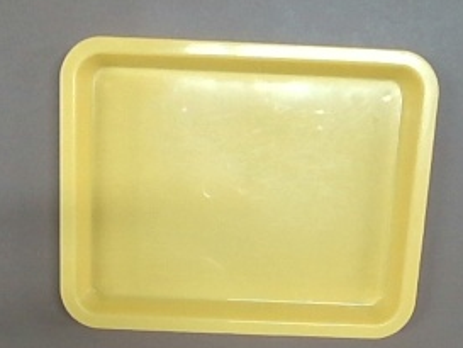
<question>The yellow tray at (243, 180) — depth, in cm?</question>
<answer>61.9 cm</answer>
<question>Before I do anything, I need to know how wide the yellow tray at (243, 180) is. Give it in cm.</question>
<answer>33.3 cm</answer>
